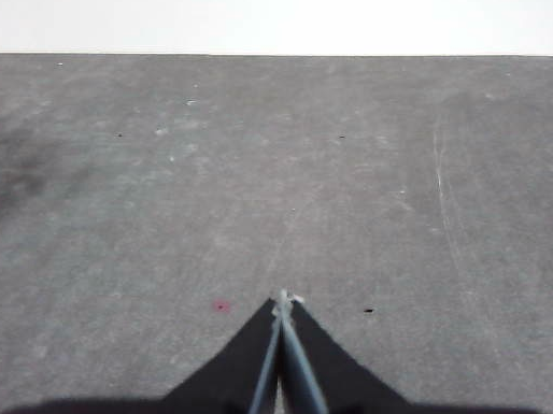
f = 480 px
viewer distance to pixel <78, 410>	0.056 m
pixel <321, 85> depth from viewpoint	0.620 m
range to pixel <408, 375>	0.251 m
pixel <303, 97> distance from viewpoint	0.587 m
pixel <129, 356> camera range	0.263 m
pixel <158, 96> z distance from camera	0.589 m
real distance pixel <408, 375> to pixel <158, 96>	0.456 m
